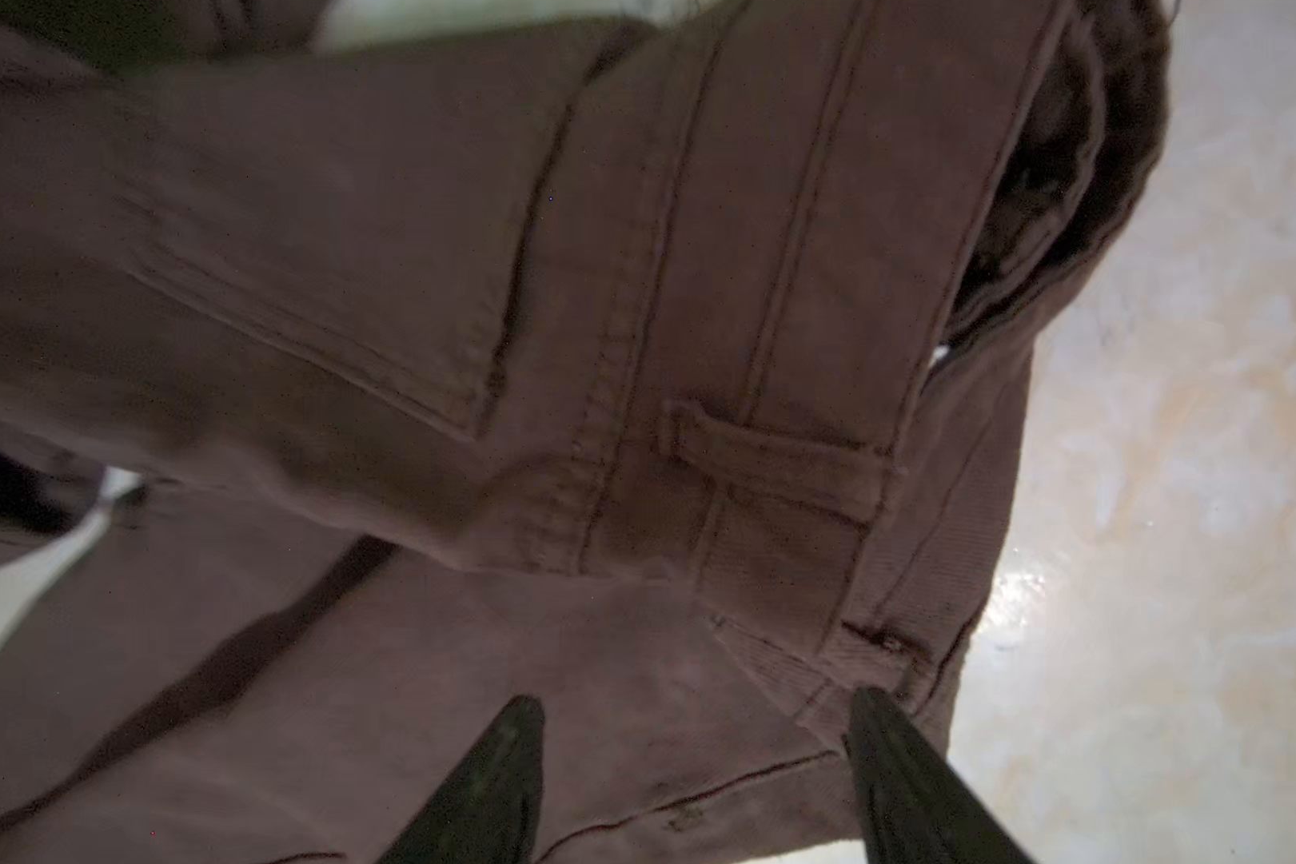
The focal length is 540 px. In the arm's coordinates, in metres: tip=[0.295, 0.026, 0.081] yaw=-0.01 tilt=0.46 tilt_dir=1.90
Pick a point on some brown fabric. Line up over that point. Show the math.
Brown fabric: pixel (487, 300)
Going straight down, the gripper lands at: (721, 631)
Gap right in the picture ≈ -0.058 m
Gap up in the picture ≈ 0.081 m
Picture right, in the arm's axes = (cos(yaw), sin(yaw)) = (cos(-0.01), sin(-0.01)) = (1.000, -0.010)
Picture up, in the arm's axes = (-sin(yaw), cos(yaw)) = (0.010, 1.000)
Move = gap right × picture right + gap up × picture up = -0.058 × (1.000, -0.010) + 0.081 × (0.010, 1.000) = (-0.057, 0.082) m
Target = tip + move = (0.295, 0.026) + (-0.057, 0.082) = (0.238, 0.108) m
Length of the move = √((-0.057)² + 0.082²) = 0.100 m
Lined up already (within 0.02 m)? 0.100 ≥ 0.02, so no
